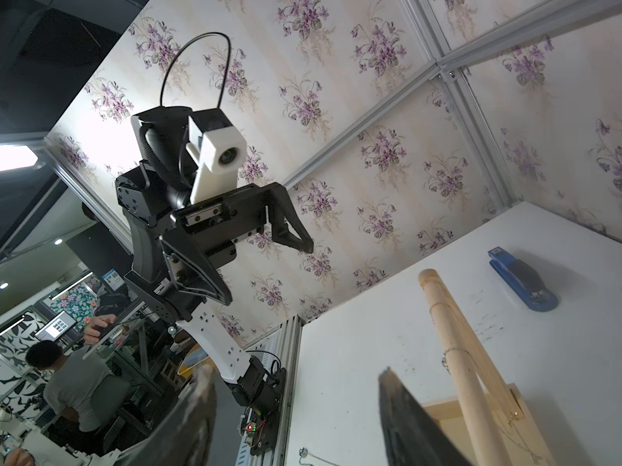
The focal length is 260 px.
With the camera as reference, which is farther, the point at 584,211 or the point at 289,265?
the point at 289,265

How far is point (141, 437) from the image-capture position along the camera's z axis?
217.2 centimetres

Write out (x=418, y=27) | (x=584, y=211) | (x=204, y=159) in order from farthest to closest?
(x=418, y=27) → (x=584, y=211) → (x=204, y=159)

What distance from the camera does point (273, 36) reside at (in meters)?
0.653

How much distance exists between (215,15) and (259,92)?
19.3 centimetres

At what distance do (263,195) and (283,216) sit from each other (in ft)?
0.104

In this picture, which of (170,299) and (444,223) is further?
(444,223)

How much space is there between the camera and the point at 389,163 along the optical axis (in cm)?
75.7

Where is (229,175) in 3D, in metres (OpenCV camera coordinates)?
(-0.084, -0.056, 0.264)

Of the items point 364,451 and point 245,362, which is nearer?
point 364,451

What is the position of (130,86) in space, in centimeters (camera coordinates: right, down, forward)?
(-50.5, -38.1, 69.3)

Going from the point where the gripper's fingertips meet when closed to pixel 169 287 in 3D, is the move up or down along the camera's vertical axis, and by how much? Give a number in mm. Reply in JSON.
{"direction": "down", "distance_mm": 50}

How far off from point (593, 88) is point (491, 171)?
34.3cm

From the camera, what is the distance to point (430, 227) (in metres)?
0.816

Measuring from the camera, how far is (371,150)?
0.745 metres

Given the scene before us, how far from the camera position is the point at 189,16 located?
0.640 metres

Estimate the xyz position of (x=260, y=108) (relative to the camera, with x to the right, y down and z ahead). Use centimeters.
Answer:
(-14.1, -32.4, 71.5)

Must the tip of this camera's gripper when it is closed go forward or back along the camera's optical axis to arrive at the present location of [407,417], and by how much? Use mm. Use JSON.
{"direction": "back", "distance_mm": 18}

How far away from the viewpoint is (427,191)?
77.9 centimetres

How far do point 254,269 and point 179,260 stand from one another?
67.9cm

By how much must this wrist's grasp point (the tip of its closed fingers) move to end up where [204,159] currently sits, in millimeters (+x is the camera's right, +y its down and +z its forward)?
(-88, -110, 127)

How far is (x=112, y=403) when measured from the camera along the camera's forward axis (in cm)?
194.9

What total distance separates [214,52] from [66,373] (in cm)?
246.7

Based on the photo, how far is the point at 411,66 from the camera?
66.7cm

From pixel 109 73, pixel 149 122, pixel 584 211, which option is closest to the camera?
pixel 149 122

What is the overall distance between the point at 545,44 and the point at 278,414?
2.728 feet

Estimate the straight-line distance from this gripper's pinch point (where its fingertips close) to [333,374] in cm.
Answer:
60.4
